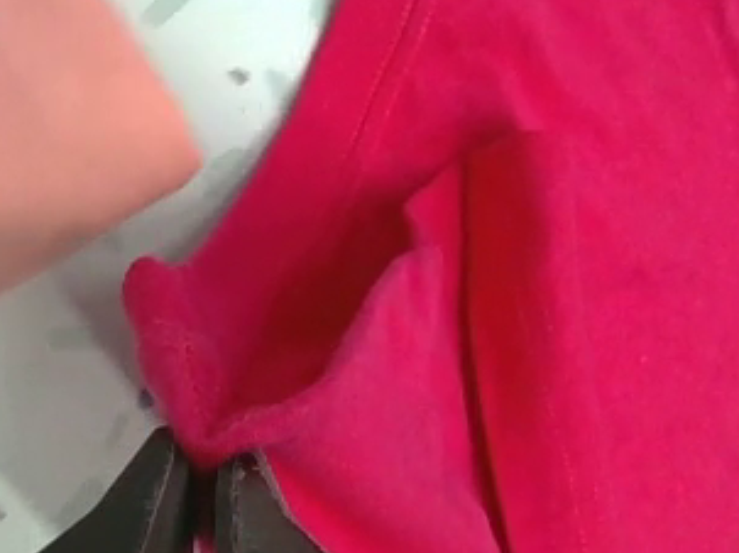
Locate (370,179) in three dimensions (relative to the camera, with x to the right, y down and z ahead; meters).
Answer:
(0.000, -0.026, 0.261)

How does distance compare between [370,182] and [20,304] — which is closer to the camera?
[20,304]

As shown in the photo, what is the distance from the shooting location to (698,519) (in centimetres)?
38.0

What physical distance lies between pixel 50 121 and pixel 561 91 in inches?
6.83

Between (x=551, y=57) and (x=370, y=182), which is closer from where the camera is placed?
(x=370, y=182)

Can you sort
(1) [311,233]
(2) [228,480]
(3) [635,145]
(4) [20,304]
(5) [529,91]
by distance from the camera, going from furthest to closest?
(3) [635,145]
(5) [529,91]
(1) [311,233]
(4) [20,304]
(2) [228,480]

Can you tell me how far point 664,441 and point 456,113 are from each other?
158 millimetres

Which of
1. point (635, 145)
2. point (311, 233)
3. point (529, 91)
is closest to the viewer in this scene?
point (311, 233)

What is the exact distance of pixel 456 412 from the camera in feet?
0.97

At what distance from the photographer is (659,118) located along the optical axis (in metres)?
0.33

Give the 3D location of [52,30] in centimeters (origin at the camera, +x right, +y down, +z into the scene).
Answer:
(-6.2, -4.8, 18.1)

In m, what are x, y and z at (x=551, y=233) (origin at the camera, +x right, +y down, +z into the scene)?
(0.054, -0.013, 0.297)

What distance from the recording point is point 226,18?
0.23 m

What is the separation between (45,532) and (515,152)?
0.17 m

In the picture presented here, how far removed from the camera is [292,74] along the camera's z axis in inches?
9.68

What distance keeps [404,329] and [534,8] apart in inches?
4.02

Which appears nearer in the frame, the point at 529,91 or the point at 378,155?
the point at 378,155

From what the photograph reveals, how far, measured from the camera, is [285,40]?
0.24 metres

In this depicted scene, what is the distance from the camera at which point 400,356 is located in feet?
0.89

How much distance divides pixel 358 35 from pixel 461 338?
0.321ft

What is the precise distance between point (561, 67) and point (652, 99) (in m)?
0.05

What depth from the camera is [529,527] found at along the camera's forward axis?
31.4 centimetres

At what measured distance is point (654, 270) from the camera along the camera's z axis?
0.34 m
